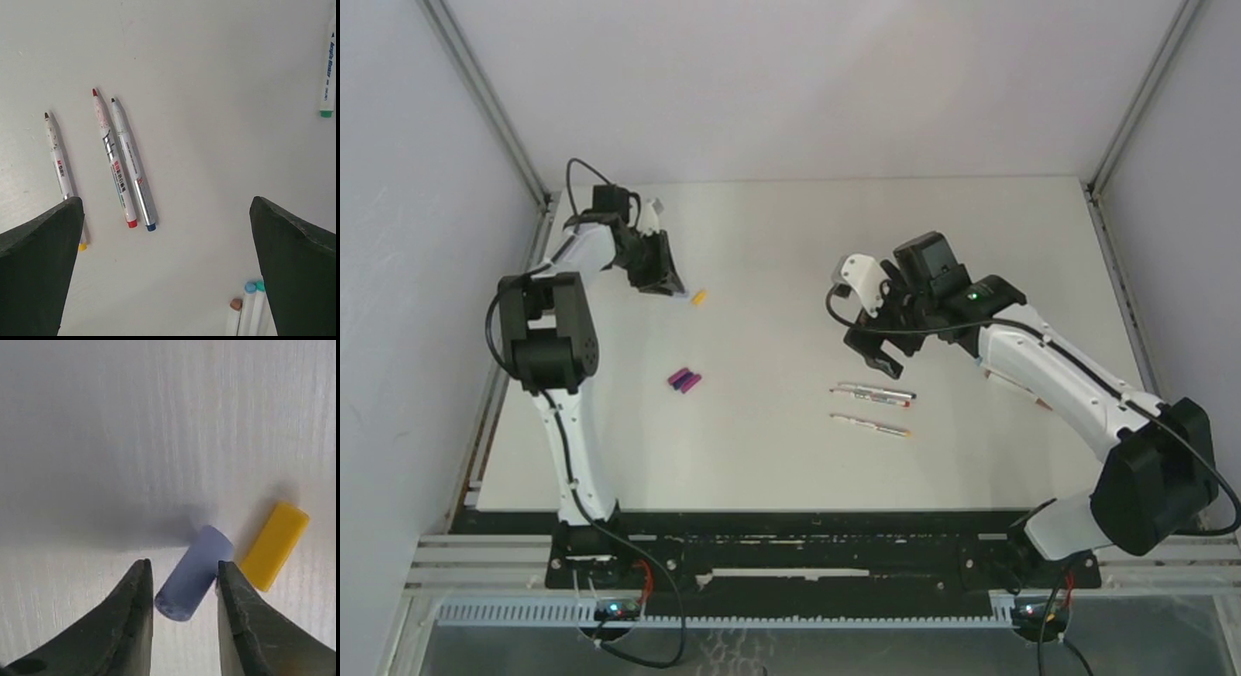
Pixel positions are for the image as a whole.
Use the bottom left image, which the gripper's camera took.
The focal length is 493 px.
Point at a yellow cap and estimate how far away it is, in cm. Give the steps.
Location: (274, 544)
Edge pixels: (256, 534), (290, 555)
Span in the image = sqrt((290 - 256)**2 + (555 - 534)**2) = 40 px
Real span ~ 1.4 cm
Distance from the camera = focal length * real span / span in the image = 493 * 1.4 / 40 = 17.3 cm
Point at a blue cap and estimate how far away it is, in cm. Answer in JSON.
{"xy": [193, 573], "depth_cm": 15.4}
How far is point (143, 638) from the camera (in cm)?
10.3
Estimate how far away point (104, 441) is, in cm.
13.5
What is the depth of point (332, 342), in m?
0.149
